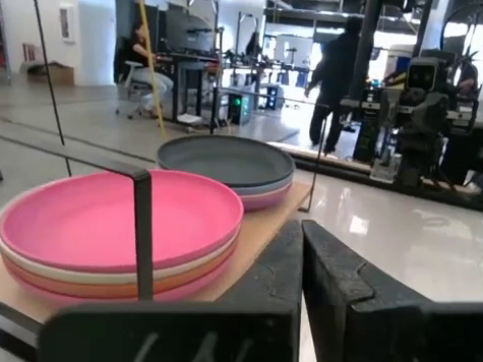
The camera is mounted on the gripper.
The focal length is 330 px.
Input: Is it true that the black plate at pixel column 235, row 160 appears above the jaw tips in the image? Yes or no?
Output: Yes
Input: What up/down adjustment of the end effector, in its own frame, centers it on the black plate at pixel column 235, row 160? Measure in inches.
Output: 3.4 in down
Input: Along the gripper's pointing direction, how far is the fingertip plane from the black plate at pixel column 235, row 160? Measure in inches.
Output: 15.5 in
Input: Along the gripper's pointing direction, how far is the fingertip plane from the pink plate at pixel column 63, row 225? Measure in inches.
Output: 5.7 in
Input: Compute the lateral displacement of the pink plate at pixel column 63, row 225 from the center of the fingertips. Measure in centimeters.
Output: 18.3 cm left
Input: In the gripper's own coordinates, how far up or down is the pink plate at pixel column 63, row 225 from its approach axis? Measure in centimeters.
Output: 7.1 cm down
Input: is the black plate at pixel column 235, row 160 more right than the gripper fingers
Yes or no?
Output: No
